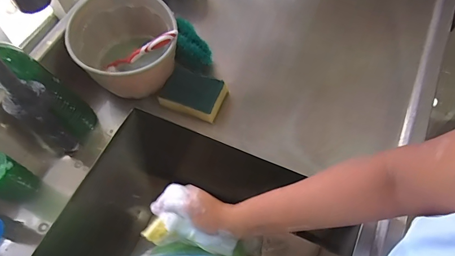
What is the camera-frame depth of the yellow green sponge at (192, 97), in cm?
58.6
